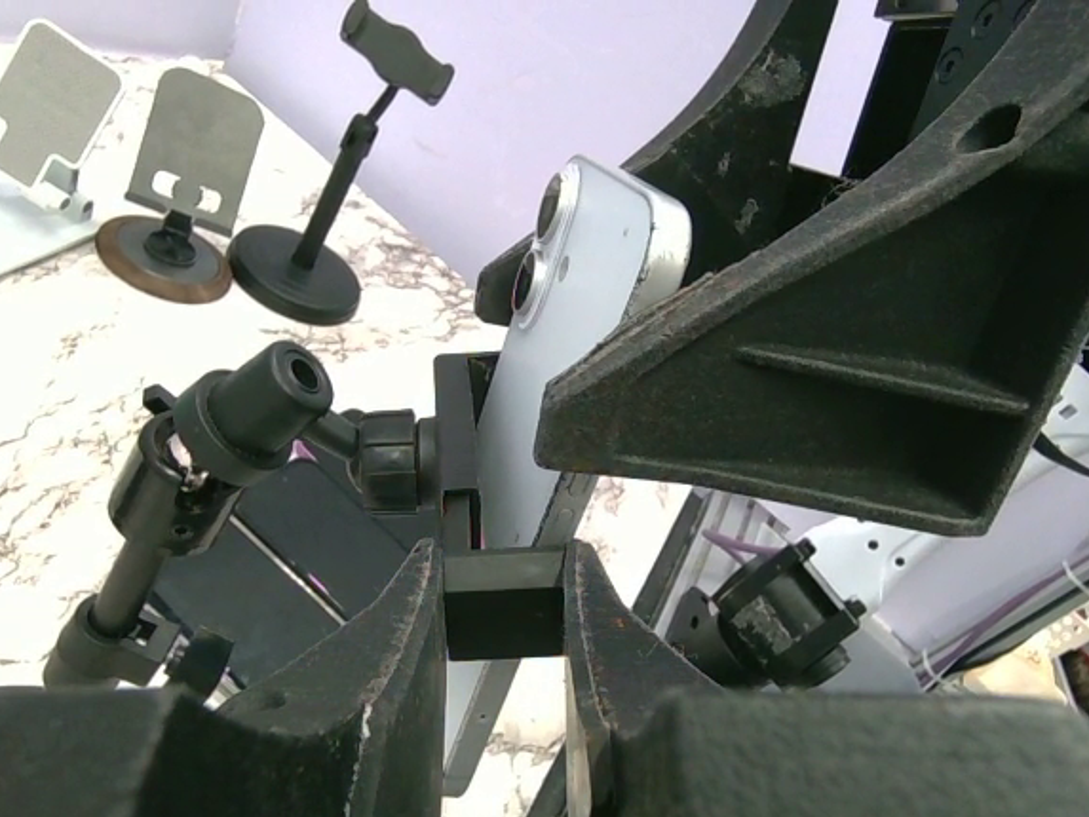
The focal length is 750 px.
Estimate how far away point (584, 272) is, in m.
0.145
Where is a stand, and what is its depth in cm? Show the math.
Location: (286, 270)
Edges: (275, 312), (415, 37)
Apparent span = √((415 − 275)² + (312 − 37)²) = 309 px
Physical span ≈ 22.7 cm
Depth = focal length × physical span ÷ apparent span = 750 × 22.7 ÷ 309 = 55.1 cm
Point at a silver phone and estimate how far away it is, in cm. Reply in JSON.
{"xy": [607, 257], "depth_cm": 14.0}
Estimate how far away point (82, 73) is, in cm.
45.2
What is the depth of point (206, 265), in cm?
56.6
